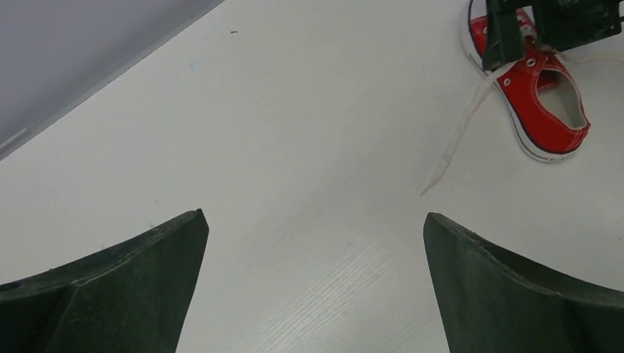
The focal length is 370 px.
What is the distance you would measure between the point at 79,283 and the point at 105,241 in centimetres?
48.5

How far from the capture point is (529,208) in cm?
41.4

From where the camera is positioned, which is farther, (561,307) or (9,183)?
(9,183)

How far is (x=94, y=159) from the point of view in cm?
55.4

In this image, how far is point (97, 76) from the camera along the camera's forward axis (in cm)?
61.4

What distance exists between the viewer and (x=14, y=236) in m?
0.53

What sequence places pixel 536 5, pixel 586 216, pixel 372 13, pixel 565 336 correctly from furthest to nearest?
pixel 372 13 → pixel 586 216 → pixel 536 5 → pixel 565 336

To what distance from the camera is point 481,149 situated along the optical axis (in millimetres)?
451

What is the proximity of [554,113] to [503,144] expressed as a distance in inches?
3.04

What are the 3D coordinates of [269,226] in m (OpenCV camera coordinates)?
(-0.053, 0.062, 0.467)

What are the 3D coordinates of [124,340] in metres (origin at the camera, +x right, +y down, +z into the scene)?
(-0.046, 0.040, 0.093)

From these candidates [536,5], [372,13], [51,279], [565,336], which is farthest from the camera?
[372,13]

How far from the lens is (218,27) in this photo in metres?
0.60

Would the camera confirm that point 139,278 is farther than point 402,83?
No

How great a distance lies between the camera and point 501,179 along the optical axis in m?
0.43

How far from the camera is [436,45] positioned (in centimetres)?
51.7

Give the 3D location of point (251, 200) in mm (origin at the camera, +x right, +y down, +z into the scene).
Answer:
(-78, 31, 484)

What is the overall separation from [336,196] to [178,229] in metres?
0.35

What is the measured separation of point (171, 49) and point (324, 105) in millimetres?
279

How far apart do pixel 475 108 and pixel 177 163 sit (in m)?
0.41

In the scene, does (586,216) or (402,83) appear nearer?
(586,216)

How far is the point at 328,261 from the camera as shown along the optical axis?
1.433 feet

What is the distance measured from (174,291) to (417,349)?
1.111 feet
